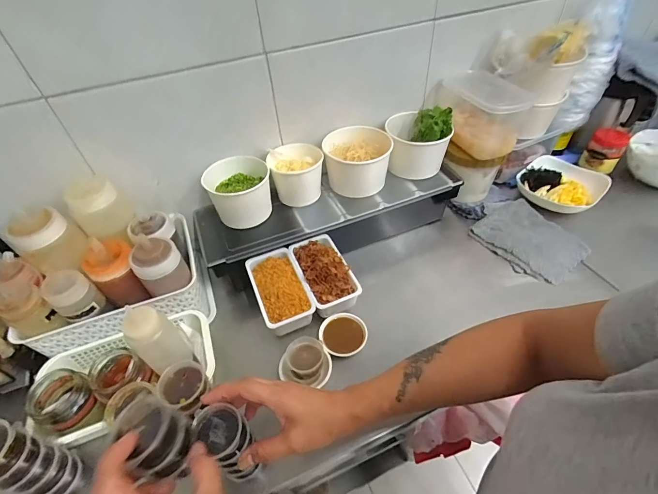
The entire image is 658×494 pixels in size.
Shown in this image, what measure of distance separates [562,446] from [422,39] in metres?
0.644

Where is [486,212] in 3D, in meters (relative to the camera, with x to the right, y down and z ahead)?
(0.328, -0.071, 0.704)

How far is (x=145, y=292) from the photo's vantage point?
1.606 ft

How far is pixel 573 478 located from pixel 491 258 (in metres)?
0.484

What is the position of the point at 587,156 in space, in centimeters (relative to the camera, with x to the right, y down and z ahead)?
(59.0, -20.7, 77.2)

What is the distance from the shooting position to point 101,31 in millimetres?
429

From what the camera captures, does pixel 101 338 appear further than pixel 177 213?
No

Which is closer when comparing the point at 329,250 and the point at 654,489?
the point at 654,489

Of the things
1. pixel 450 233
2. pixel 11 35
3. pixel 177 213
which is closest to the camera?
pixel 11 35

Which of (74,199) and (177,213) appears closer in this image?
(74,199)

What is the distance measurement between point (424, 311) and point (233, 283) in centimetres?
34.6

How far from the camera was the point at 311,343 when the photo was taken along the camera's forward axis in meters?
0.479

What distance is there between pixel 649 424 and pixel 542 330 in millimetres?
152

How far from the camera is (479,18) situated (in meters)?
0.614

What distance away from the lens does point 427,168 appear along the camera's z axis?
0.646 meters

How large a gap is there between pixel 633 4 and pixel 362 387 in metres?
0.853

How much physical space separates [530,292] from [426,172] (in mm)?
283

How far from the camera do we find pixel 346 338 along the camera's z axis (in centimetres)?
55.2

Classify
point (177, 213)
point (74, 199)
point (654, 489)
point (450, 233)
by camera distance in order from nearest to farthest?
point (654, 489) < point (74, 199) < point (177, 213) < point (450, 233)

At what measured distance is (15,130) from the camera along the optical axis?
44.6 cm

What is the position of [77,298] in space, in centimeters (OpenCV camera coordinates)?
(-33.2, 6.8, 44.5)

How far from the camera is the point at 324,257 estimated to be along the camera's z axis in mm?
535

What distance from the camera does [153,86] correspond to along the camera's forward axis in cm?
47.7
